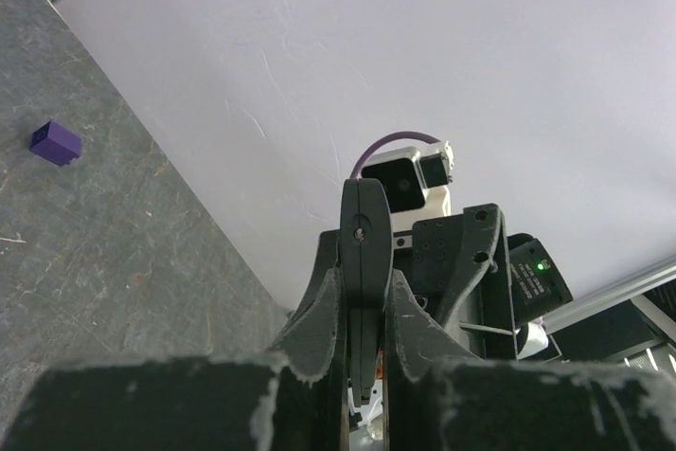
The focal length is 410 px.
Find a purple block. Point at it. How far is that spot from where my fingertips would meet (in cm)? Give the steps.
Where the fingertips would meet: pixel (367, 276), depth ≈ 14.9 cm
Purple block: pixel (56, 143), depth ≈ 48.6 cm
Forward = object depth - fingertip depth = 48.6 - 14.9 = 33.7 cm
Right of the fingertips ≈ -37.8 cm
Down from the fingertips ≈ -11.6 cm
Straight-line distance = √(forward² + right² + down²) = √(33.7² + (-37.8)² + (-11.6)²) = 52.0 cm
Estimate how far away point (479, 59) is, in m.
0.718
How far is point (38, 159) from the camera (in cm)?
49.0
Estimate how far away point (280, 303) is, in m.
0.874
